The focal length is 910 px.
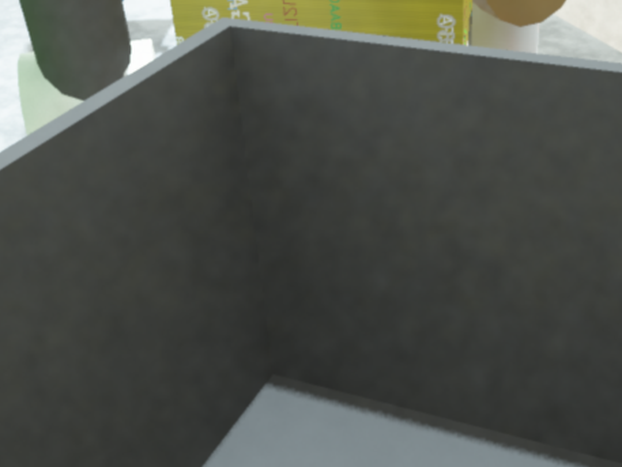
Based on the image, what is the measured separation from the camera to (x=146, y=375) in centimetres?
43.2

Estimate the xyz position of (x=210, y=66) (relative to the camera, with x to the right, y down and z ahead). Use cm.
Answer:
(-4.7, -7.8, 43.3)

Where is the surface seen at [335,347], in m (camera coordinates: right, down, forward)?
(0.014, 0.065, 0.521)

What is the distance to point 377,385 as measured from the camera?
1.711 ft

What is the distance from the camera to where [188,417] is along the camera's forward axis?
0.474 m

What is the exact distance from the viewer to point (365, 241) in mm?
472

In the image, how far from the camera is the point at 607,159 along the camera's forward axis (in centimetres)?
38.8

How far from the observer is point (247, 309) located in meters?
0.511

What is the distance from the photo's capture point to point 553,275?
43.1cm

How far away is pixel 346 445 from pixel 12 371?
0.207m

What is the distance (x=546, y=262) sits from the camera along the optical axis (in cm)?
42.8

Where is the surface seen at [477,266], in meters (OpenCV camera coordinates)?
(0.082, 0.016, 0.448)

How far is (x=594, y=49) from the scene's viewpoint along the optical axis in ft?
3.231
